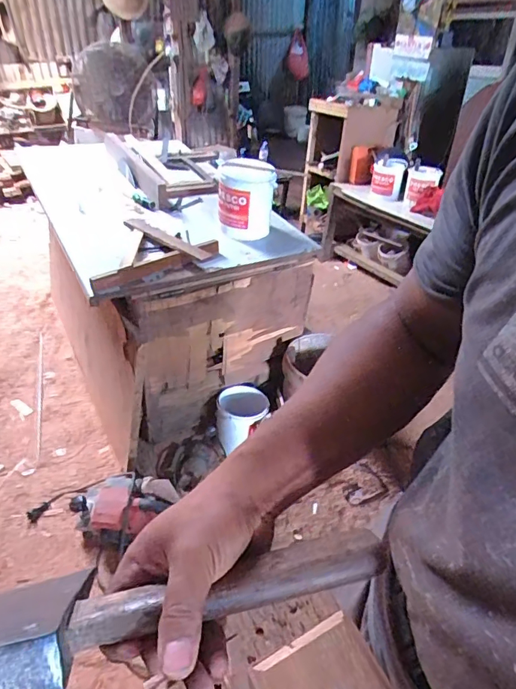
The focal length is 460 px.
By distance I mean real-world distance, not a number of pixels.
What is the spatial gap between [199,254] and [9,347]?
1.163m

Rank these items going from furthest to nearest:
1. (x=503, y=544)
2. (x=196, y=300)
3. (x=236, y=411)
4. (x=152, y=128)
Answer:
(x=152, y=128)
(x=236, y=411)
(x=196, y=300)
(x=503, y=544)

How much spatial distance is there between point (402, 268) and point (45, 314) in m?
1.808

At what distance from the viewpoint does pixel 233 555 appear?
313mm

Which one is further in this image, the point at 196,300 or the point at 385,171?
the point at 385,171

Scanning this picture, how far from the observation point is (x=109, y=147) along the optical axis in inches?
67.03

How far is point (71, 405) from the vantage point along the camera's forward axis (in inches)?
72.14

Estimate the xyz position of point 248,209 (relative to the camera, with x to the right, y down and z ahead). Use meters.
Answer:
(-0.027, -0.391, 1.351)

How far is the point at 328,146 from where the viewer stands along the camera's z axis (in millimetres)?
2595

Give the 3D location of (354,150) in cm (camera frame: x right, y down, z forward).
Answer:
(50.9, -102.0, 244.4)

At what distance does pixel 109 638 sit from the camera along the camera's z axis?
11.16 inches

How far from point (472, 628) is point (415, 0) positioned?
245.7cm

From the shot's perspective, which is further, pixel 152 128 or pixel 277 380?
pixel 152 128

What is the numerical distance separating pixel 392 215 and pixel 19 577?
7.375 ft

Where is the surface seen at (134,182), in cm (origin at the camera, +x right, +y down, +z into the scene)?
(-43.4, -56.8, 162.8)

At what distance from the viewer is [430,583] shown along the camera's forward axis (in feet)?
0.953

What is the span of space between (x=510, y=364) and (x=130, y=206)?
145.7 centimetres

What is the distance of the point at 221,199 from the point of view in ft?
4.605

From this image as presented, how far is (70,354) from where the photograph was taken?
2023 mm

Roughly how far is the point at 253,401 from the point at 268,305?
39.5cm

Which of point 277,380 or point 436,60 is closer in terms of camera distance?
point 277,380

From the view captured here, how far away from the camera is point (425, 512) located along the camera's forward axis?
330 millimetres

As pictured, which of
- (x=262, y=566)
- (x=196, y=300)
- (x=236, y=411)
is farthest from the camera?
(x=236, y=411)
